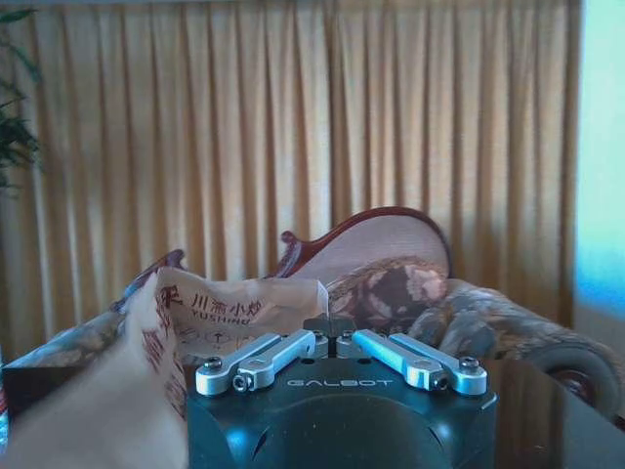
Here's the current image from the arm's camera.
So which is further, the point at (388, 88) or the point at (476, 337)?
the point at (388, 88)
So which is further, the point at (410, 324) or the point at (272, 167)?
the point at (272, 167)
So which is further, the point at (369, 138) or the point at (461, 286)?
the point at (369, 138)
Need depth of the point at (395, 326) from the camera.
approximately 1.59m
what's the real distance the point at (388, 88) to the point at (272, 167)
approximately 0.88m
